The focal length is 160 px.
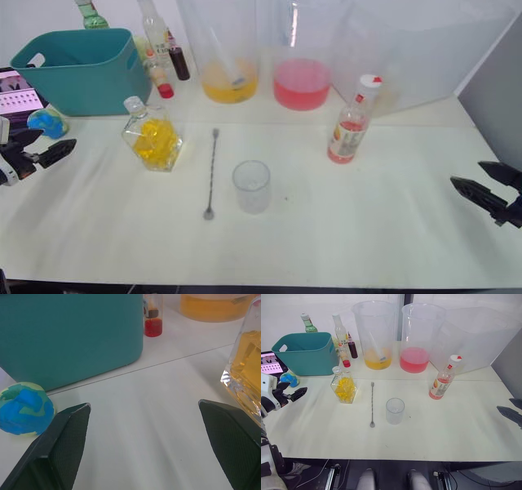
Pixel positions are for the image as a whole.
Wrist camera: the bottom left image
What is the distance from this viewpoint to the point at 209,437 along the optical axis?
0.292 ft

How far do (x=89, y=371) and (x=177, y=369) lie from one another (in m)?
0.149

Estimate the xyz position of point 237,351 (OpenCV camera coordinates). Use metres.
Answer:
(0.129, -0.048, 0.192)

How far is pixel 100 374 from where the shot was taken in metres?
0.291

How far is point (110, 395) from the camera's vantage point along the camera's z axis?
0.842ft

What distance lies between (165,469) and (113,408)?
4.29 inches

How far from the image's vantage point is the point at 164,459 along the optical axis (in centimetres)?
17.3

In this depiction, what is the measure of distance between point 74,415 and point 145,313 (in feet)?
1.016

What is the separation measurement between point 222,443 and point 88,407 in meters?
0.074

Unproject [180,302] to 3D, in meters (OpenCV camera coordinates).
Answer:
(0.124, -0.220, 0.395)

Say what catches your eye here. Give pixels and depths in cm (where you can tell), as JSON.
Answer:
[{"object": "blue-green ball", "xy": [25, 409], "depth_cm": 18.3}, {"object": "square bottle", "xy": [246, 372]}]

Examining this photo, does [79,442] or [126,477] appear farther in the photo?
[126,477]

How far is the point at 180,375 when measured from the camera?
267mm

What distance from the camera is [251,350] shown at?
0.567ft

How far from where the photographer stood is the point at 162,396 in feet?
0.783

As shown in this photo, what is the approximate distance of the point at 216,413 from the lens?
0.264 feet

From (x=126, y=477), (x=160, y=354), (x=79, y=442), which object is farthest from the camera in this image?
(x=160, y=354)

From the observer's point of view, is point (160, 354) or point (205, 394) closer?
point (205, 394)
